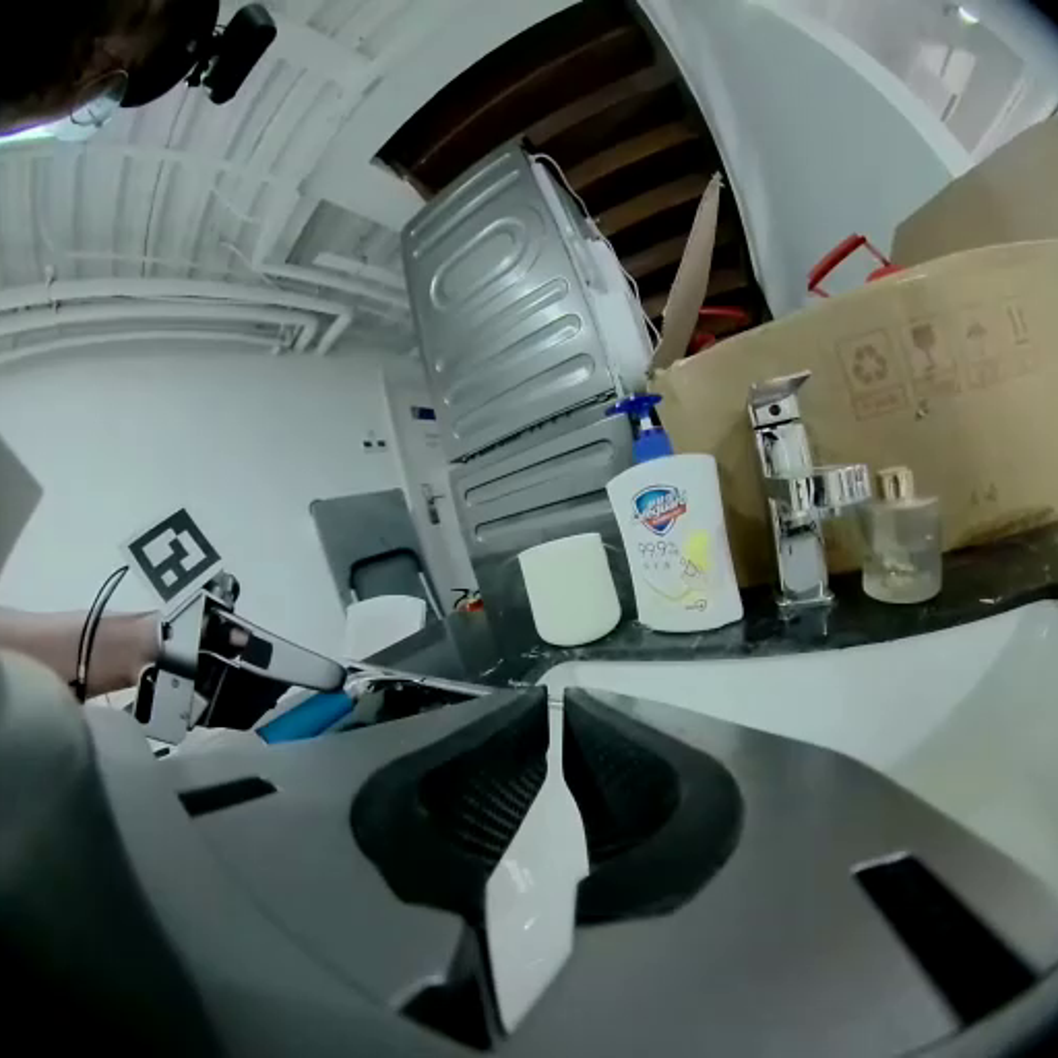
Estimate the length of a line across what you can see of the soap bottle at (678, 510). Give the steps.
True span ≈ 8.4 cm
Edge pixels: (619, 522), (721, 503)
Span in the image = √((721 - 619)² + (522 - 503)²) = 104 px
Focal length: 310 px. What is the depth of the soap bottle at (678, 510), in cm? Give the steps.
Distance from the camera = focal length · true span / span in the image = 310 · 8.4 / 104 = 25.0 cm
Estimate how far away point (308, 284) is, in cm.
130.3
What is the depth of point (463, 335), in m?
0.703
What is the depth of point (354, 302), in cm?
161.7
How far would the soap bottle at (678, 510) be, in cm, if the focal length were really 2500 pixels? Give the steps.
Distance from the camera = focal length · true span / span in the image = 2500 · 8.4 / 104 = 201.9 cm
